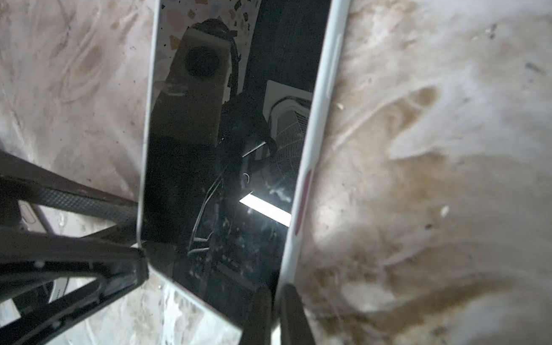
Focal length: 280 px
Estimate how far point (478, 321) lies from point (362, 338) in the physical scene. (Unit: cm) Just the number. -> 3.4
How far off is point (284, 320) from whoever took this picture (cm)? Just the number. -> 8.2
How far is it from point (347, 214) over to point (476, 209) (cm)? Just the number. -> 3.5
Range to point (243, 16) (cm)? Just the number. -> 9.9
Guess how far point (362, 338) is from the lens. (Unit: cm) Just the number. -> 9.8
what is distance between point (90, 208) and point (284, 320)
(Unit: cm) Just the number. -> 10.0
